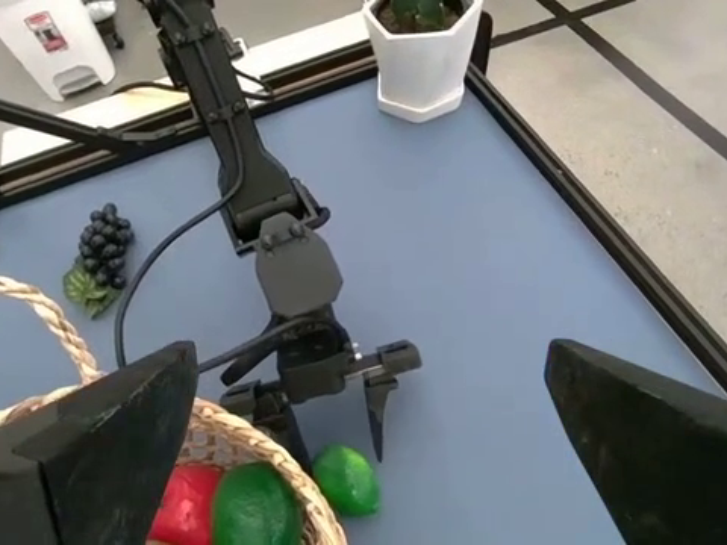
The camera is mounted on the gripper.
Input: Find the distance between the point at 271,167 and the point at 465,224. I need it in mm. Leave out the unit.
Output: 280
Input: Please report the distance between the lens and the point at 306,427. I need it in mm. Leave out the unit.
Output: 479
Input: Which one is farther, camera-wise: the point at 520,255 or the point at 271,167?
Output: point at 520,255
